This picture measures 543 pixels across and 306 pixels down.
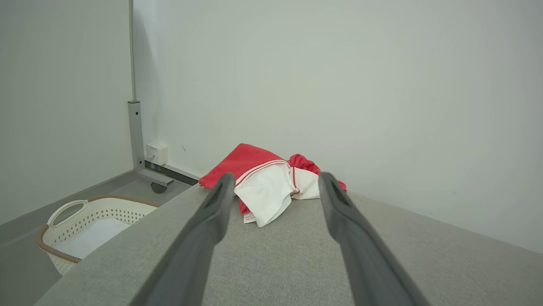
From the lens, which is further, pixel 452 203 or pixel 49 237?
pixel 452 203

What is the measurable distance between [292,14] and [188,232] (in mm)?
677

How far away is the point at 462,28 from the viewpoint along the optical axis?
1.602ft

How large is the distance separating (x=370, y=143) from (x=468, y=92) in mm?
272

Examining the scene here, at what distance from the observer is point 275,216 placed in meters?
0.322

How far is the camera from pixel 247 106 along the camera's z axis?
0.748 m

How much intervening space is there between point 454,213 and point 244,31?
33.34 inches

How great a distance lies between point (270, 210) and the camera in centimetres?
31.5

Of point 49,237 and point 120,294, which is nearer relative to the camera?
point 120,294

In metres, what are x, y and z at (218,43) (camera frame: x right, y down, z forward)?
(-0.174, -0.354, 0.706)

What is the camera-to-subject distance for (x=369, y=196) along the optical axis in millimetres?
670

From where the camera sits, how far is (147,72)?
0.859 metres

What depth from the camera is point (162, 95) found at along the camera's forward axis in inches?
34.63

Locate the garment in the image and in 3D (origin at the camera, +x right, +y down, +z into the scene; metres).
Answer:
[267,187], at (-0.004, 0.064, 0.339)

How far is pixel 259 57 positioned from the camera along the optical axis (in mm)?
672

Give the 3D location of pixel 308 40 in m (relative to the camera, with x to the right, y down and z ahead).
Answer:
(0.114, -0.315, 0.605)

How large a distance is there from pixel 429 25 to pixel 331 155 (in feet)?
1.414
